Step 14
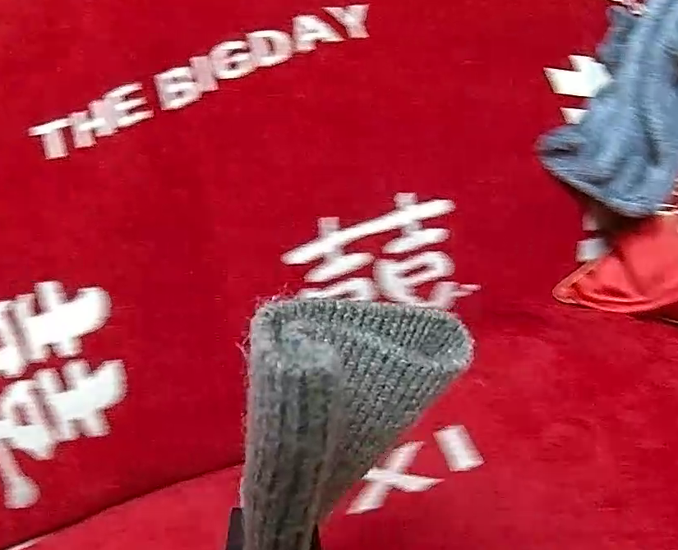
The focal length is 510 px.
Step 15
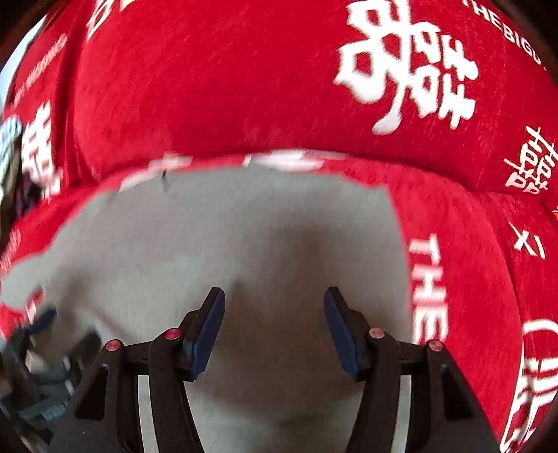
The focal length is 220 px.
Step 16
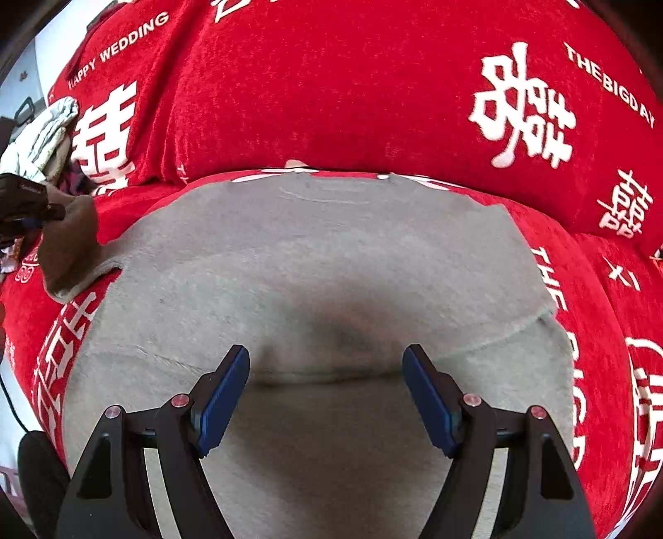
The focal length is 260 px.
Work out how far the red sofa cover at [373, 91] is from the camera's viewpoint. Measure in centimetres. 24.9 centimetres
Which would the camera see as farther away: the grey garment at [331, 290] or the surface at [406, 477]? the grey garment at [331, 290]
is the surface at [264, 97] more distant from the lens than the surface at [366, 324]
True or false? true
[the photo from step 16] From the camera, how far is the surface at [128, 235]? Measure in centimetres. 27.4 centimetres
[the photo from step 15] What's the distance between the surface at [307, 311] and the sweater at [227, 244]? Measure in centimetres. 8.5 centimetres
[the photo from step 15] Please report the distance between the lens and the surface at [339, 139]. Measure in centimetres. 22.9 centimetres
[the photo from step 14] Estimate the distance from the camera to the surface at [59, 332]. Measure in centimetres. 34.3 centimetres
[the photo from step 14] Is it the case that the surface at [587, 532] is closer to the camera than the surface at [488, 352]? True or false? true
